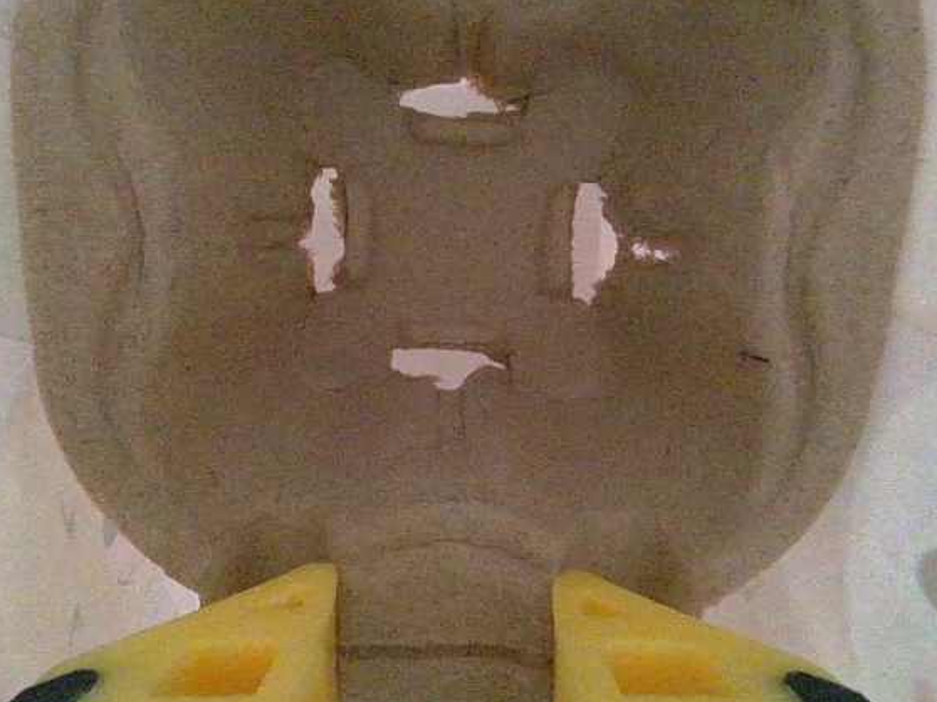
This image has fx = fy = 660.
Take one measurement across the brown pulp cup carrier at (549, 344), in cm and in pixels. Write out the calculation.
Actual span ~ 10.6 cm
Endpoints: (34, 344), (880, 344)
Span in pixels = 880 - 34 = 846 px
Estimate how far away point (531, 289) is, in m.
0.12
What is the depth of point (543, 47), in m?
0.10
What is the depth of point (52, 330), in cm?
8.1
